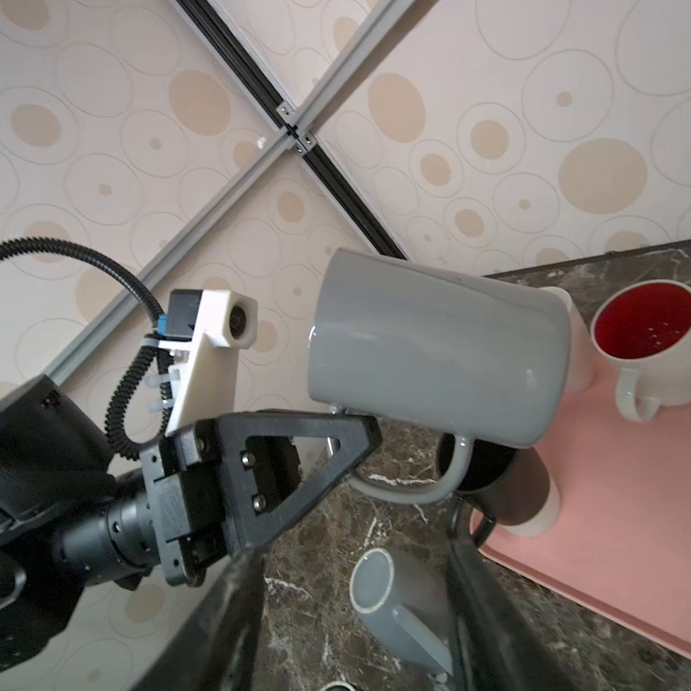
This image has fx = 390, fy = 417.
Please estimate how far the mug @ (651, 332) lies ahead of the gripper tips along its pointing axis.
27.7 centimetres along the approach axis.
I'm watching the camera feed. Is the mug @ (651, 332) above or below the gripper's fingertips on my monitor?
In the 2D image, the mug @ (651, 332) is above the gripper's fingertips.
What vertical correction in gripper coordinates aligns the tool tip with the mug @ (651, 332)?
The up/down offset of the mug @ (651, 332) from the tool axis, in the gripper frame, is 7.5 centimetres down.
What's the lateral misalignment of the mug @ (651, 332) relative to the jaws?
For the mug @ (651, 332): 29.5 centimetres to the right.
